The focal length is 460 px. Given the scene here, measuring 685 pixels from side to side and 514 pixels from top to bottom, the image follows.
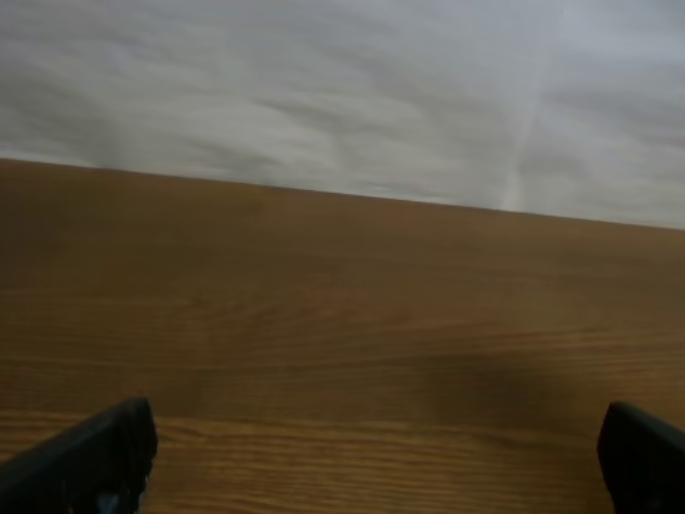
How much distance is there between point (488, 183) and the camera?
64.3 centimetres

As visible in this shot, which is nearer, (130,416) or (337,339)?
(130,416)

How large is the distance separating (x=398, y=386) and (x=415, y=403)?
1.9 centimetres

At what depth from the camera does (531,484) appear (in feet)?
0.922

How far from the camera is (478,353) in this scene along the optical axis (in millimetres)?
385

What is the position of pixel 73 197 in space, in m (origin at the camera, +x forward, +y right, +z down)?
(0.554, -0.311, -0.069)

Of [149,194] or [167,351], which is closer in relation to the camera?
[167,351]

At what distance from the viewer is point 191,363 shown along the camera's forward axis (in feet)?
1.137

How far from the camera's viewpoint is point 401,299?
44.2 cm

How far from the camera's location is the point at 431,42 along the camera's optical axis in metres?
0.551

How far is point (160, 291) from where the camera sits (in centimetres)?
41.5

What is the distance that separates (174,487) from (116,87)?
0.499m

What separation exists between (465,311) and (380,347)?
10.4cm

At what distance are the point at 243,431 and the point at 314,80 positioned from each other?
43.2 centimetres

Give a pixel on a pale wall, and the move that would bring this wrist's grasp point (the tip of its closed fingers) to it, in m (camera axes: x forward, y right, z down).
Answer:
[381,102], offset (0.492, 0.045, -0.233)

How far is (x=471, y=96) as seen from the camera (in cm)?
58.3

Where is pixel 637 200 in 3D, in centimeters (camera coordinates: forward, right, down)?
(65.5, 43.6, -8.3)

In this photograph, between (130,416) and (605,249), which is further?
(605,249)
